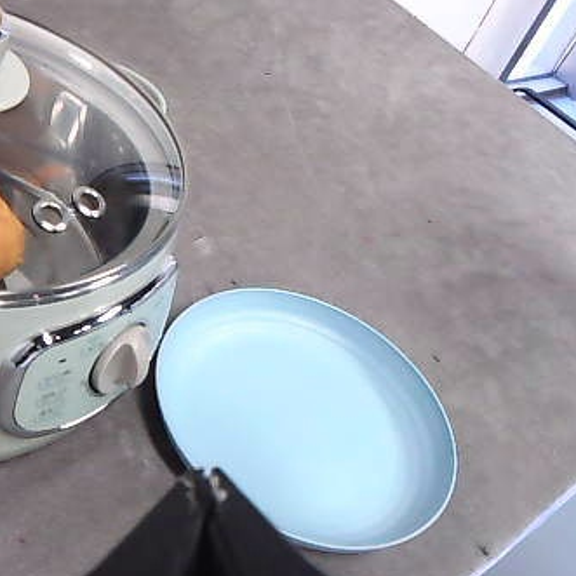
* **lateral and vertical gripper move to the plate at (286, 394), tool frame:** right: 2.1 inches, down: 5.7 inches
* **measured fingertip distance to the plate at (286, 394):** 15.1 inches
